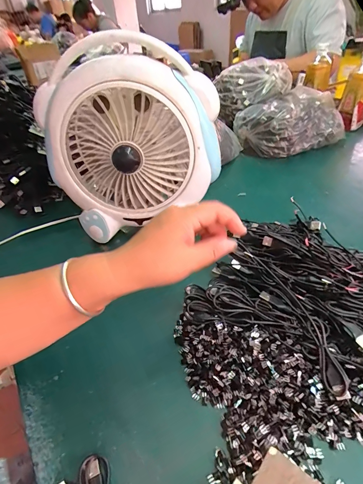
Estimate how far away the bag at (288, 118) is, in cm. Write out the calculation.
Edges: (238, 139), (338, 110)
Actual size ≈ 26.5 cm
Size in the image = √((338 − 238)² + (139 − 110)²) = 104 px
Focal length ≈ 290 px
Distance = focal length × actual size ÷ size in the image = 290 × 26.5 ÷ 104 = 73.9 cm
